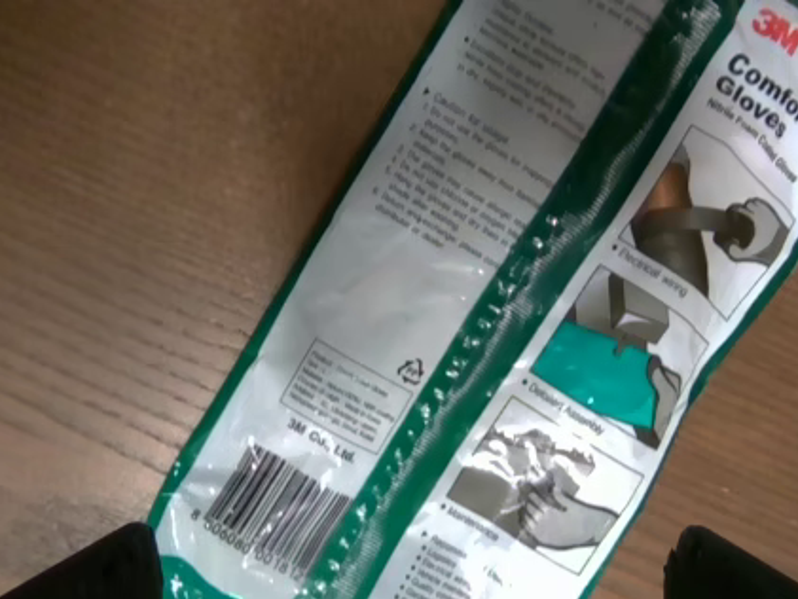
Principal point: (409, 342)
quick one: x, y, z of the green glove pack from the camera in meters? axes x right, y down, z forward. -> (0.062, -0.058, 0.178)
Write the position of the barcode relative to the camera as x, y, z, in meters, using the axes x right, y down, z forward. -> (-0.043, 0.054, 0.191)
